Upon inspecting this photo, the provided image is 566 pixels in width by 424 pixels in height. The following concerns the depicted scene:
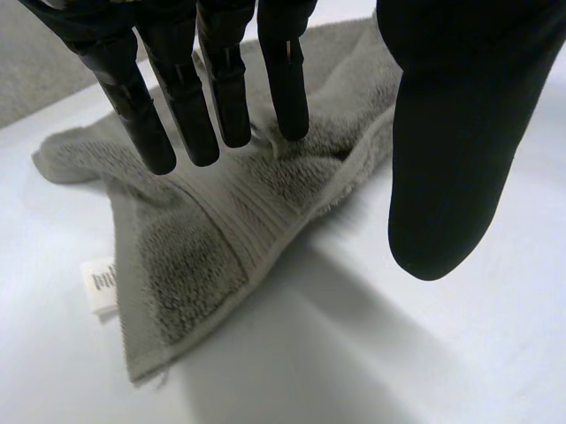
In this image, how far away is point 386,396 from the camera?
0.203 metres

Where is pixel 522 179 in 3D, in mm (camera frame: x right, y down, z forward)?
(188, -28, 272)

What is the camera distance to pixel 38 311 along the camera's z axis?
28.6 cm

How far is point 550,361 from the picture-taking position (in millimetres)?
198

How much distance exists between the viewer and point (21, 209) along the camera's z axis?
0.374 meters

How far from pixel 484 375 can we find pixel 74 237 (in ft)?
1.167

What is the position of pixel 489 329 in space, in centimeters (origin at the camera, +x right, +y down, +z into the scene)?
(12.9, 7.2, 21.6)

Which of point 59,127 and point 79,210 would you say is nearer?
point 79,210

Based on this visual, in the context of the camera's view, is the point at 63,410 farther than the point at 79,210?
No

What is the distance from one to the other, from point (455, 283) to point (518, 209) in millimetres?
81

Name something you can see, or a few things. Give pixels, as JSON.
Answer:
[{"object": "small white label", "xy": [99, 287]}]

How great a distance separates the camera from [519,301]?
0.221m

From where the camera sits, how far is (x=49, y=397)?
24.1 cm

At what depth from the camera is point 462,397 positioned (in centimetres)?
19.6

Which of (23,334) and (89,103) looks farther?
(89,103)

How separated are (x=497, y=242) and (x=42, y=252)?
0.393m

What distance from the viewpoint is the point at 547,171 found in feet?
0.886
